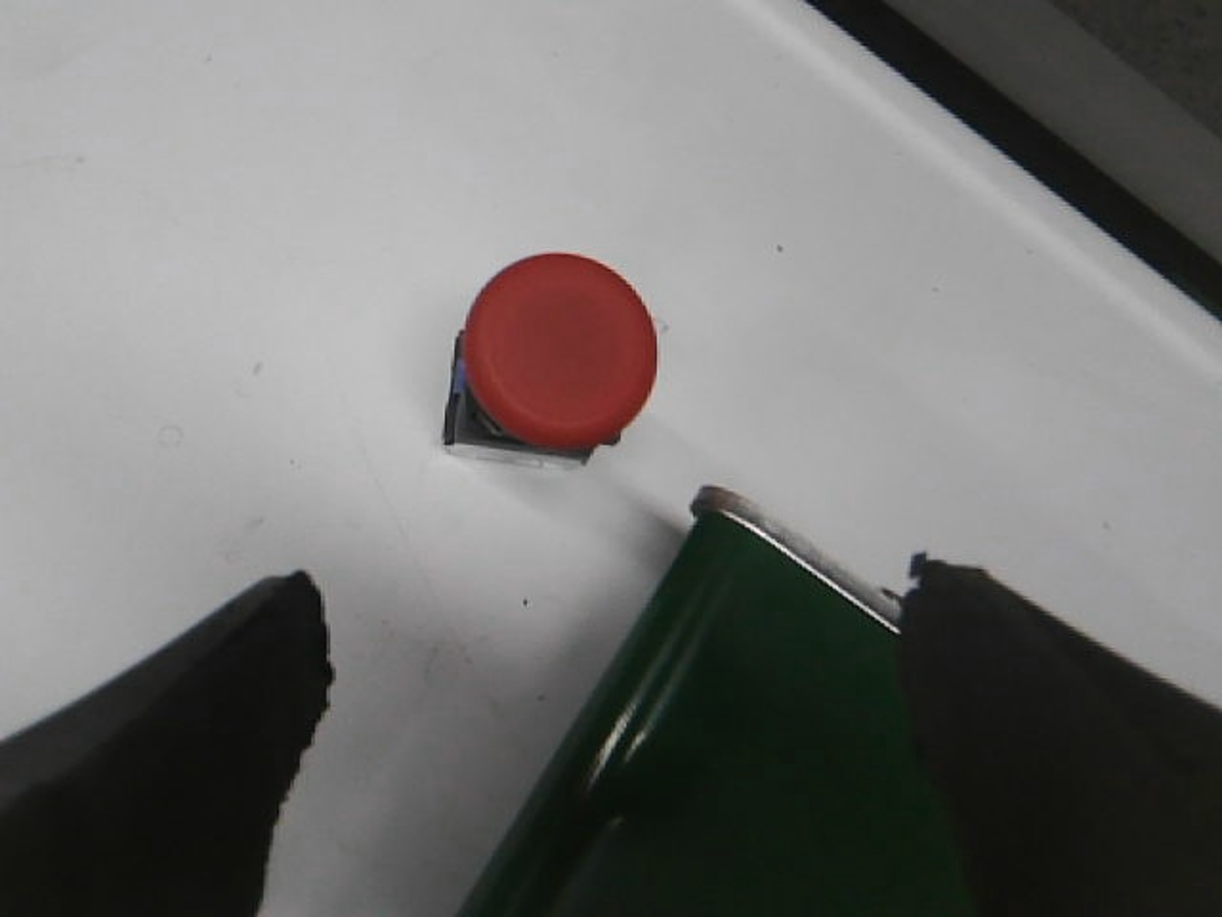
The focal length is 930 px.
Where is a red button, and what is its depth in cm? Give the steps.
Pixel: (558, 342)
Edges: (559, 255), (559, 447)
Span in the image = 447 − 255 = 192 px
Physical span ≈ 3.8 cm
Distance = focal length × physical span ÷ span in the image = 930 × 3.8 ÷ 192 = 18.4 cm
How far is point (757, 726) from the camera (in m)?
0.18
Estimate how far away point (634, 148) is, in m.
0.27
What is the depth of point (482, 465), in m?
0.24
